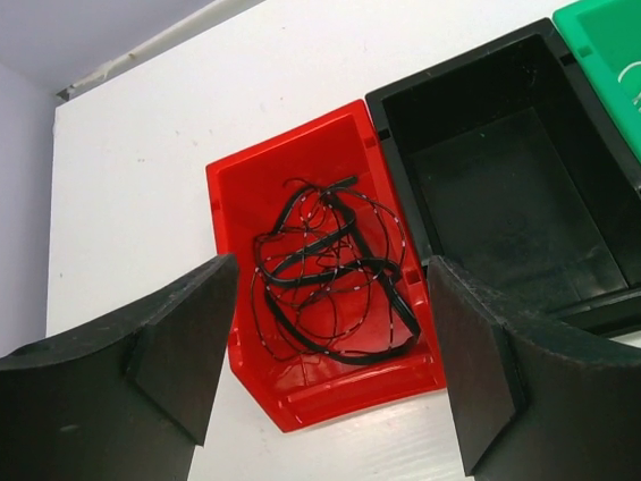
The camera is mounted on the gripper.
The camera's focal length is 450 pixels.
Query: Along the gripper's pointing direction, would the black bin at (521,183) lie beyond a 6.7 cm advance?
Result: yes
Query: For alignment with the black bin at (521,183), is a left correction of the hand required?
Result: no
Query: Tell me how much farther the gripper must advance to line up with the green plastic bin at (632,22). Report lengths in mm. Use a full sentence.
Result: The green plastic bin at (632,22) lies ahead of the gripper tips, along the gripper axis, by 172 mm.
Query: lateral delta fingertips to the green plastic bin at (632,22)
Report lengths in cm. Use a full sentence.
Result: The side-to-side move that centers the gripper on the green plastic bin at (632,22) is 17.5 cm to the right.
